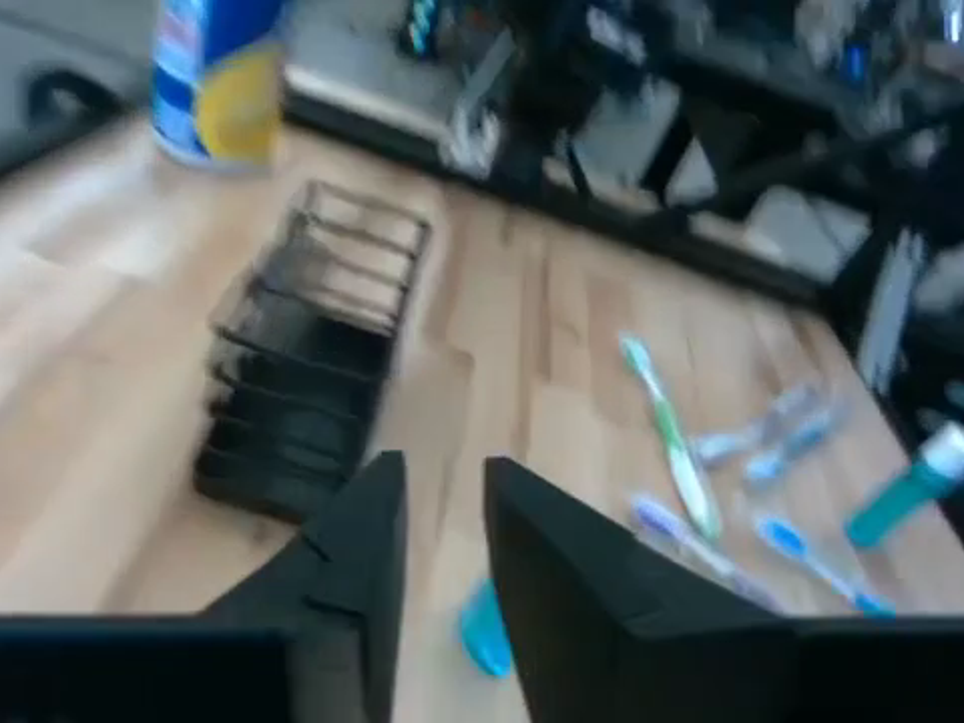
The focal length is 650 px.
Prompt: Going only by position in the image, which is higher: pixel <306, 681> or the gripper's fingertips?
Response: the gripper's fingertips

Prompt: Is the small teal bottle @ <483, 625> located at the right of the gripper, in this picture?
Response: yes

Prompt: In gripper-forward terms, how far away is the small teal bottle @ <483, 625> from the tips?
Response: 11.2 cm

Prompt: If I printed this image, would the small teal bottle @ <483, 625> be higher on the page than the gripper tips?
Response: no

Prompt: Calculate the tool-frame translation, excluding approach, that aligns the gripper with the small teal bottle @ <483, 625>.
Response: 2.8 cm right; 13.0 cm down

